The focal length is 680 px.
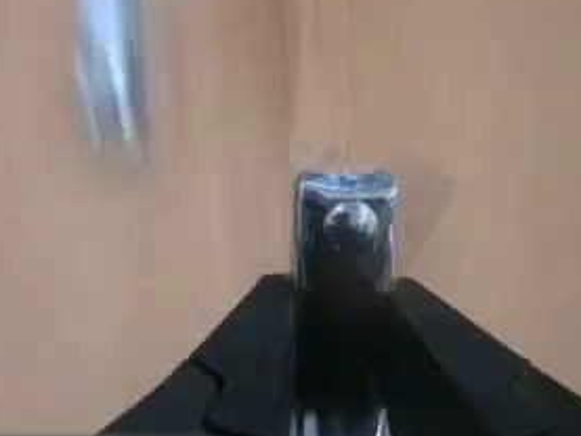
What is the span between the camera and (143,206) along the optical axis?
181mm

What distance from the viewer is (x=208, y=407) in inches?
2.58

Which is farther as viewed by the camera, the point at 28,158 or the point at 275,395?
the point at 28,158

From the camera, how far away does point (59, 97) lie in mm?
196

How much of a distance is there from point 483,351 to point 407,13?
143 millimetres

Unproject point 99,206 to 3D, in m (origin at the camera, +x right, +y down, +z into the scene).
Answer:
(-0.051, -0.003, 0.181)

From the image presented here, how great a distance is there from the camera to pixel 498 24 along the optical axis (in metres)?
0.196

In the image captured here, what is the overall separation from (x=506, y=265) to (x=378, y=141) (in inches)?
1.82

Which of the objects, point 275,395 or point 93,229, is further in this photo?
point 93,229

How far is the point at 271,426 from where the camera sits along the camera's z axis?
0.071 meters

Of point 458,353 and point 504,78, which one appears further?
point 504,78

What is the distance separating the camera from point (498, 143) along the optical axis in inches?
7.15

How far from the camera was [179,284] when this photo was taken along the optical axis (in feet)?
0.563

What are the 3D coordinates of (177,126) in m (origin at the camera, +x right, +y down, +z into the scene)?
(-0.032, -0.026, 0.190)

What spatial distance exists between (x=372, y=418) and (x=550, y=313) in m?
0.077

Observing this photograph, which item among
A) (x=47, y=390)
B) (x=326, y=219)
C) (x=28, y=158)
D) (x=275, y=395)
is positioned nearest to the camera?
(x=275, y=395)

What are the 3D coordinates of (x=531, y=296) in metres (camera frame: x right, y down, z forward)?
(0.058, 0.019, 0.165)

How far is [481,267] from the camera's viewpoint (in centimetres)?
16.9

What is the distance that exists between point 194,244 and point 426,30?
0.301 ft

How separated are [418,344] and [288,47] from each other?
0.442ft

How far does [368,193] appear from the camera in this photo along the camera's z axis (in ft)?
0.319

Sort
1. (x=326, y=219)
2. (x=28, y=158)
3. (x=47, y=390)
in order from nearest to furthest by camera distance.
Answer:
1. (x=326, y=219)
2. (x=47, y=390)
3. (x=28, y=158)

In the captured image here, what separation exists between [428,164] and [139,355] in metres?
0.088
